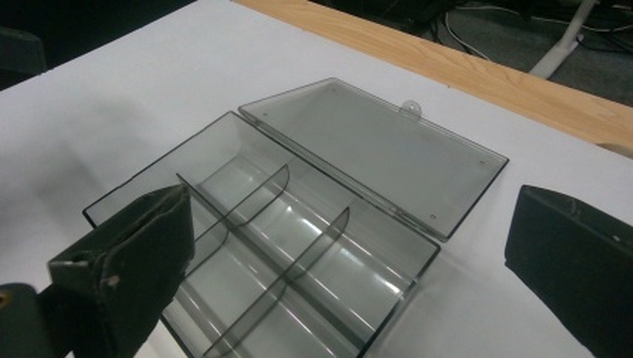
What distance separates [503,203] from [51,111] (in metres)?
0.44

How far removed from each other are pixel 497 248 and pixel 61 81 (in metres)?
0.48

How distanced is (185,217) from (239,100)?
272 mm

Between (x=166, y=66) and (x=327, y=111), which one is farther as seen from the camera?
(x=166, y=66)

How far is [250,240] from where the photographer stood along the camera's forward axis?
0.23 metres

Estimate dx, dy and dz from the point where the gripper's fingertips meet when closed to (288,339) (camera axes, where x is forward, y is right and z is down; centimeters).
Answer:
(7.5, -2.5, 8.6)

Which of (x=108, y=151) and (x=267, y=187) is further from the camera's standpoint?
(x=108, y=151)

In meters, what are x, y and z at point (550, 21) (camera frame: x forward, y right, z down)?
(1.530, 1.113, -0.749)

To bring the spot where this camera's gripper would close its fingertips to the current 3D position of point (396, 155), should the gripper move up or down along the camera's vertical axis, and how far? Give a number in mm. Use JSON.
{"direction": "up", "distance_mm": 26}

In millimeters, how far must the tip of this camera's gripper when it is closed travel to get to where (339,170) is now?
152

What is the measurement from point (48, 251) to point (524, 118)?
1.314ft

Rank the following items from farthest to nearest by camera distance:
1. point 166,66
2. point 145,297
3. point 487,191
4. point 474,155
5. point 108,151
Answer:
point 166,66 > point 108,151 > point 474,155 > point 487,191 > point 145,297

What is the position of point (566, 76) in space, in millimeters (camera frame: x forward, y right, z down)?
(1280, 996, -406)

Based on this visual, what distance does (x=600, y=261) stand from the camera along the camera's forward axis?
2.50 inches

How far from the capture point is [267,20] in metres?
0.43

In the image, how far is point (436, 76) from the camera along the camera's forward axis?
1.199 ft

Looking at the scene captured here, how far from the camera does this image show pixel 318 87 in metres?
0.33

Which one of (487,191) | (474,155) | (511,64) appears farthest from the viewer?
(511,64)

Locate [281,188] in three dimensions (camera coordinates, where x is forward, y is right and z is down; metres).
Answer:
(0.254, -0.027, 0.008)

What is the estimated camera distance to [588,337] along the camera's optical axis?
6.5cm

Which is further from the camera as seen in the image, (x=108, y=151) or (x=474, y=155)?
(x=108, y=151)

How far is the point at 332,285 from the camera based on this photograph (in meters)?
0.20

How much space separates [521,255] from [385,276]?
133mm

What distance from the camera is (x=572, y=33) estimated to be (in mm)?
1304

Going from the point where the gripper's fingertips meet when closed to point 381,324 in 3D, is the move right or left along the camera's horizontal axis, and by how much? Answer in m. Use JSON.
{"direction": "right", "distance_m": 0.030}

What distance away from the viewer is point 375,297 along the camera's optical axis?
7.84 inches

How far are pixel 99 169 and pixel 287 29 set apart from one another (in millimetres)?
274
